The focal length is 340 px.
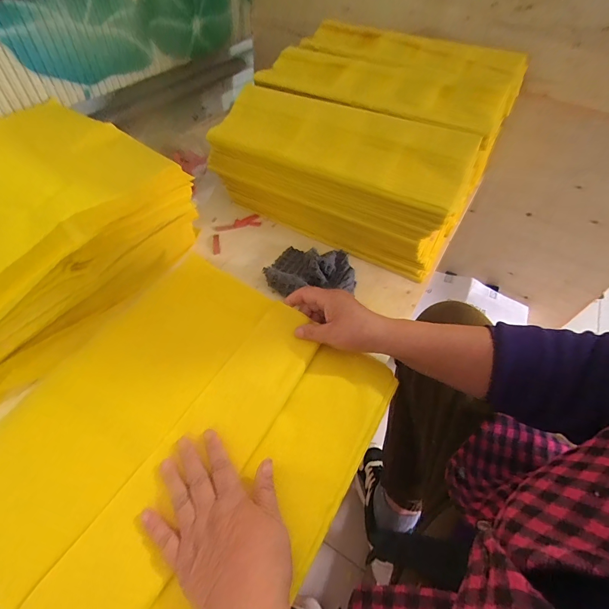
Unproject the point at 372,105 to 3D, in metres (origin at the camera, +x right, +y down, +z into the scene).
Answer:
(0.097, -0.281, 0.470)

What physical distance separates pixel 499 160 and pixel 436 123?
339 millimetres

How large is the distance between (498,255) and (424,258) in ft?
1.653

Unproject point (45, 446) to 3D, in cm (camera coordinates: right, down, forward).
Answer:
(-25.1, 13.8, 32.9)

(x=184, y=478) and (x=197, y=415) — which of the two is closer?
(x=184, y=478)

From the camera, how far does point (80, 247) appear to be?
0.381 meters

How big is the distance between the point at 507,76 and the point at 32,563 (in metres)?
0.869

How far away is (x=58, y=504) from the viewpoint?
302 millimetres

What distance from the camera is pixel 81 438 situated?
33.8cm

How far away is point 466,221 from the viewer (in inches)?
33.28

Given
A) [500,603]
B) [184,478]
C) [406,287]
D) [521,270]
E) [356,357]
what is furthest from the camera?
[521,270]

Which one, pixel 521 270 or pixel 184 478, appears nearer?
pixel 184 478

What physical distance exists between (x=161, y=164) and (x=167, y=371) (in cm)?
27.2

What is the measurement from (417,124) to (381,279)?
0.720ft

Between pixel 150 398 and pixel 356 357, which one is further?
pixel 356 357

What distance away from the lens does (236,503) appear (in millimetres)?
288

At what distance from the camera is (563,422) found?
32.7 centimetres

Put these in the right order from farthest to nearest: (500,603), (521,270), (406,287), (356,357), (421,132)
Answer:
(521,270)
(406,287)
(421,132)
(356,357)
(500,603)

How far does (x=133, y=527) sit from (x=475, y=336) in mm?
371

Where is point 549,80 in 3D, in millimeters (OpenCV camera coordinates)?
(454, -413, 614)

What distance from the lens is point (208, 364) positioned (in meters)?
0.387

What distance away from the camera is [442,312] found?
21.65 inches

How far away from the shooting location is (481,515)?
287 mm
